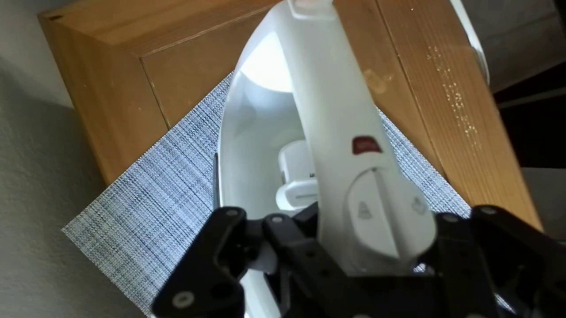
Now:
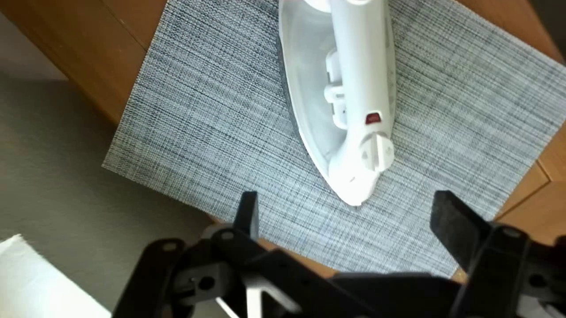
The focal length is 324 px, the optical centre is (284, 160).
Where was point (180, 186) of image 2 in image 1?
[132, 279]
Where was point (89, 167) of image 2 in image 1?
[48, 225]
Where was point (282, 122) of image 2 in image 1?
hidden
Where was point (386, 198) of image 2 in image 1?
out of view
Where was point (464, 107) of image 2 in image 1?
hidden
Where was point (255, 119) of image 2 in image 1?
hidden
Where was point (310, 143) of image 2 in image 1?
hidden
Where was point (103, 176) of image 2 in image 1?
[58, 240]
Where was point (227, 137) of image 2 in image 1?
hidden
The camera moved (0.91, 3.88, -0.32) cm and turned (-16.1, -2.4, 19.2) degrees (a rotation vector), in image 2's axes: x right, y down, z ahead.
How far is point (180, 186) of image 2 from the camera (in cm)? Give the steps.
Same point in image 1: (132, 279)
Lens distortion: small
Without the rotation = (132, 279) rotated by (16.1, 2.4, -19.2) degrees = (187, 220)
Shift in y = 220 - 186 = 34 px
Pixels from centre = 220 - 160 = 60 px
Depth = (focal length · move down - pixels from centre · move ahead) / shift = (324 · 3.88 - 60 · (-0.32)) / 34 = (1257.12 - (-19.2)) / 34 = 1276.32 / 34 = 37.5 cm
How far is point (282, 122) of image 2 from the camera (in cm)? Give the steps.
Same point in image 1: hidden, so can't triangulate
Depth by eye ≈ 36.1 cm
